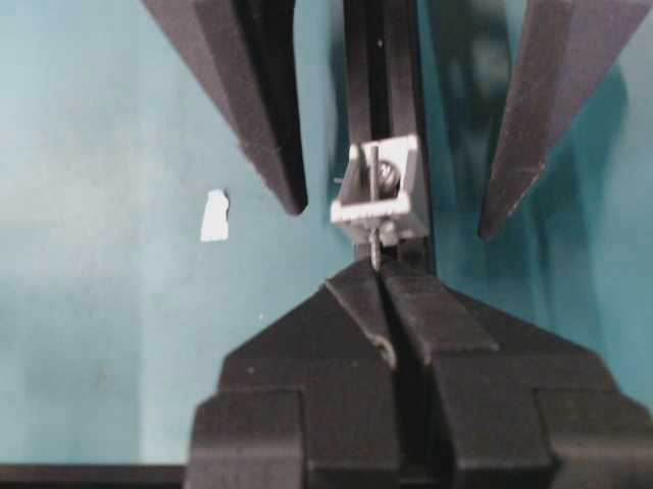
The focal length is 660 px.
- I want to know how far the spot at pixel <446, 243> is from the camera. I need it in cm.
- The spot at pixel <446, 243> sits about 21.1 centimeters away.
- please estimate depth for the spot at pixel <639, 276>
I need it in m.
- Around 0.195 meters.
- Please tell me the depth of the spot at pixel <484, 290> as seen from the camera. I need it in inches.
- The depth is 8.1 inches.
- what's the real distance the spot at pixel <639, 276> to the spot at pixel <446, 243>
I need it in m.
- 0.057 meters or so.
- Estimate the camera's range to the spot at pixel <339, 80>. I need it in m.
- That's 0.229 meters.
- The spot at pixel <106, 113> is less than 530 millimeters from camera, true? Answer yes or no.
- Yes.
